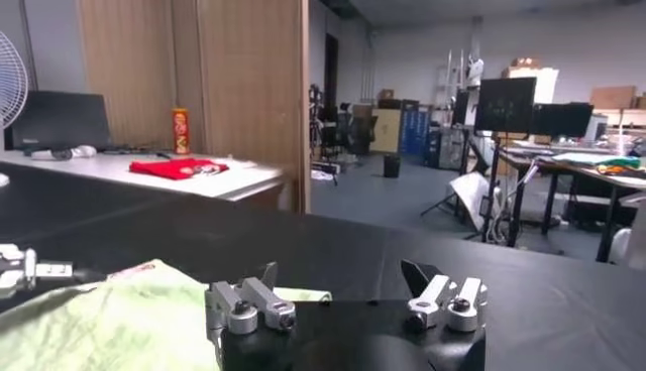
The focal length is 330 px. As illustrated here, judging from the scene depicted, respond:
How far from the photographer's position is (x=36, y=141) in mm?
1327

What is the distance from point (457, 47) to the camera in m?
6.99

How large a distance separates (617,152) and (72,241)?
7.395ft

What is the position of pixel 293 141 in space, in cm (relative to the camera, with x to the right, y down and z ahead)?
(-15.4, -24.1, 162.7)

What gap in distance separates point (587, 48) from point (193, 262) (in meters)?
8.16

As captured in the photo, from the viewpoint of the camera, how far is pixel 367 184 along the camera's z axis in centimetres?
473.7

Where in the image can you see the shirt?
(102, 324)

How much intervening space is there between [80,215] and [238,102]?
41.11 inches

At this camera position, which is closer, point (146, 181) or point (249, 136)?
point (146, 181)

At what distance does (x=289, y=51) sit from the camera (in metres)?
1.51

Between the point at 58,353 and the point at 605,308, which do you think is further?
the point at 605,308

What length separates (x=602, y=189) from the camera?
3146mm

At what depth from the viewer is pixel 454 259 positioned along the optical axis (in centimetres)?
52.1

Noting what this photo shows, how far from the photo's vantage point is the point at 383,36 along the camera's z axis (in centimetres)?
736.0

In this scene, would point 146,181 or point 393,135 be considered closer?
point 146,181

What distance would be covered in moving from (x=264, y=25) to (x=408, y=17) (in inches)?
264.05

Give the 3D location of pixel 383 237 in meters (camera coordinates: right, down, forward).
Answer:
(0.106, 0.084, 0.603)

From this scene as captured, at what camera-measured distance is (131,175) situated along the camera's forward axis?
1.03m
